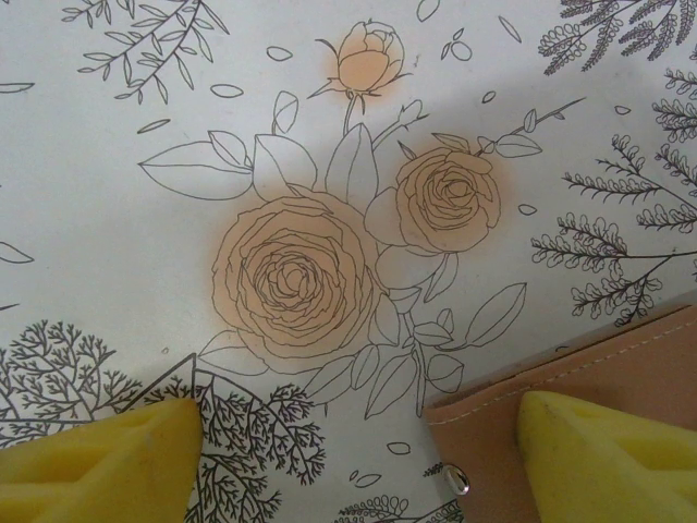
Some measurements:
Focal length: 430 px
Prompt: Along the approach vector, what's the offset from the TCP to the card holder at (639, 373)?
Response: 0.7 cm.

Prompt: Along the approach vector, what's the offset from the TCP to the flowered table cloth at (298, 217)?
Response: 2.6 cm.

Prompt: Tell me how far the end effector's fingertips are from the metal snap stud.
a: 2.7 cm b: 1.4 cm c: 5.1 cm
Response: a

Prompt: In camera terms, does the TCP go up or down to point at the flowered table cloth?
a: up b: down
Response: a

